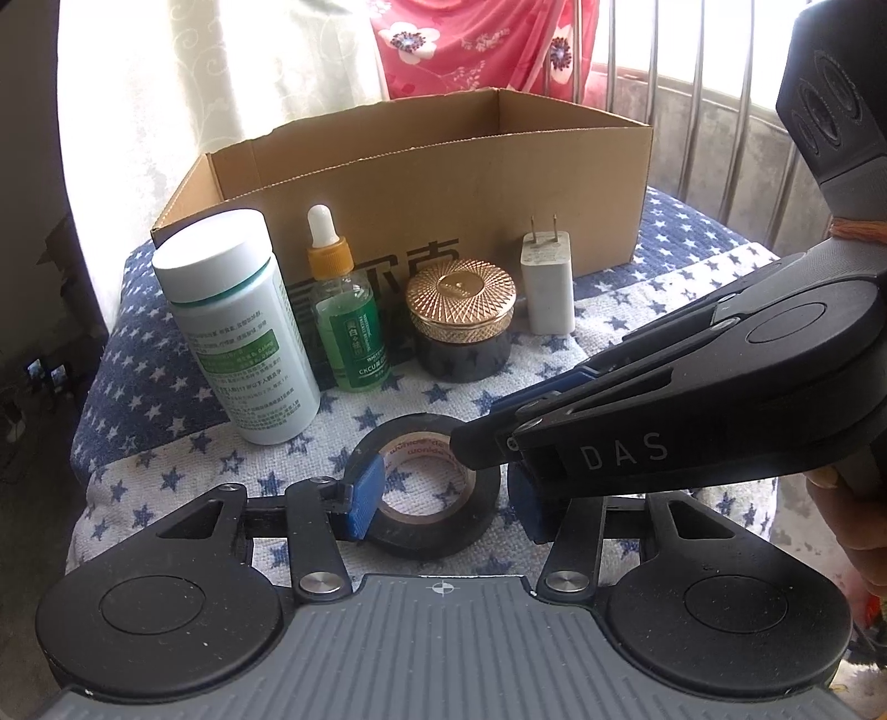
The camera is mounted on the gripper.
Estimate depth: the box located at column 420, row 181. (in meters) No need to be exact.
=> 0.18 m
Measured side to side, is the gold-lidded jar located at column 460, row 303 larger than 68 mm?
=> No
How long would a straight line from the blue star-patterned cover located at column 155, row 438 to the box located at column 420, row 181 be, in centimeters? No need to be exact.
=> 20 cm
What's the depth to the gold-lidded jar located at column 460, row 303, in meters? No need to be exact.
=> 0.19 m
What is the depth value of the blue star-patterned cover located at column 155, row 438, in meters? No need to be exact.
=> 0.19 m
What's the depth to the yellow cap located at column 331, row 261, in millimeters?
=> 175 mm
